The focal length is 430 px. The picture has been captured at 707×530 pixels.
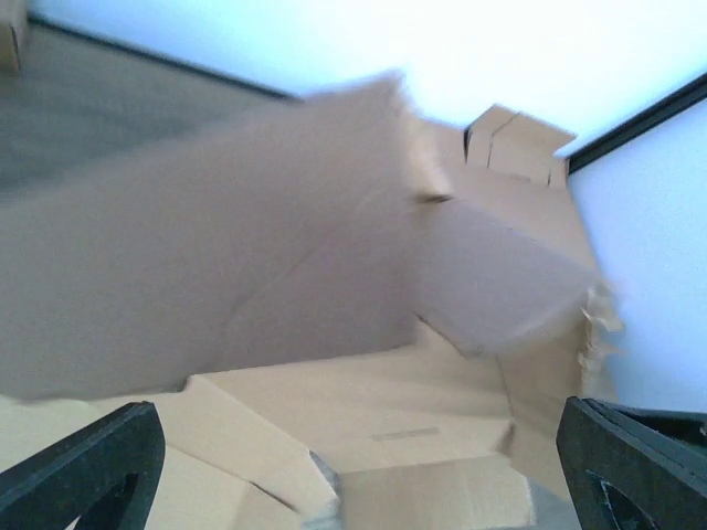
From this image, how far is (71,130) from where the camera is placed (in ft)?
1.374

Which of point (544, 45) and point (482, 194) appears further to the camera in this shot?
point (482, 194)

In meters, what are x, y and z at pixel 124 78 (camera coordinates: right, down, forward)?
(-0.257, -0.208, 0.470)

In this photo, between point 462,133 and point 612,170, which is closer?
point 462,133

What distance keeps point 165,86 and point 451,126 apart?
0.460 meters

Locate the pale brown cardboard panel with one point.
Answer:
[442, 403]

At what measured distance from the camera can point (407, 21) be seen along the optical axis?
53.3 centimetres

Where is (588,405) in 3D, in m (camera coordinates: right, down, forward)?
(0.046, 0.027, 0.086)

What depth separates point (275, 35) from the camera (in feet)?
1.724

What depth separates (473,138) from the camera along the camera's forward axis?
761 millimetres

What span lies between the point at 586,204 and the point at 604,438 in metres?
0.941

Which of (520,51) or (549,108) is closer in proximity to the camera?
(520,51)

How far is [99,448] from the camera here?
0.073 m

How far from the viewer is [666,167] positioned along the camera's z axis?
0.775m

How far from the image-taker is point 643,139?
810mm

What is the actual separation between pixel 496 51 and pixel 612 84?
9.69 inches

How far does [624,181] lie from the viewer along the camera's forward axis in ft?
2.738

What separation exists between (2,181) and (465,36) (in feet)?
1.784
